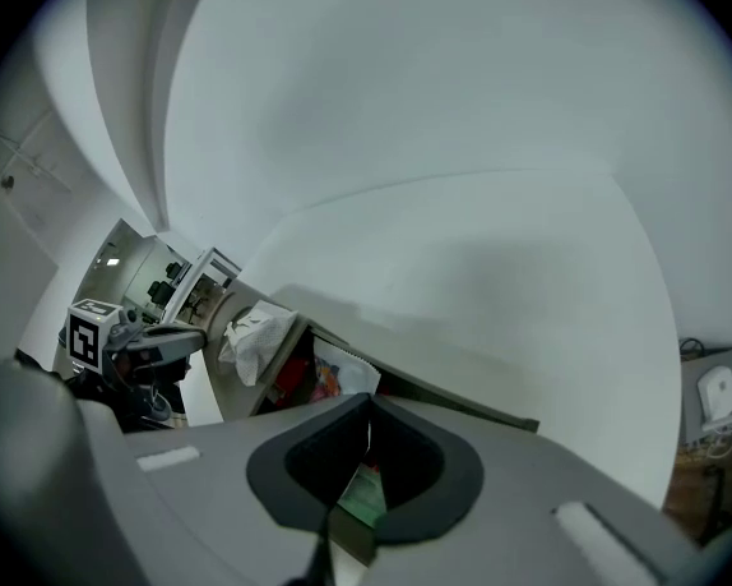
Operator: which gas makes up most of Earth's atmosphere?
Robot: nitrogen
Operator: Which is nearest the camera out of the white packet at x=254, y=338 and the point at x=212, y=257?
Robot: The white packet at x=254, y=338.
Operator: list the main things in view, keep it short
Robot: gripper fingers, open container, packets, crumpled white item, marker cube, white surface
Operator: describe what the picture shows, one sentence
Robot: A fisheye view past a gripper's black fingertips shows a white surface, an open grey-olive container with packets in it, and another device carrying a marker cube on the left.
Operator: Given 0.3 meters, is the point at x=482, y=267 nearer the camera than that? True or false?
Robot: True.
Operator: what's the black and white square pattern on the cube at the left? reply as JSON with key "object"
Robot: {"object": "fiducial marker"}
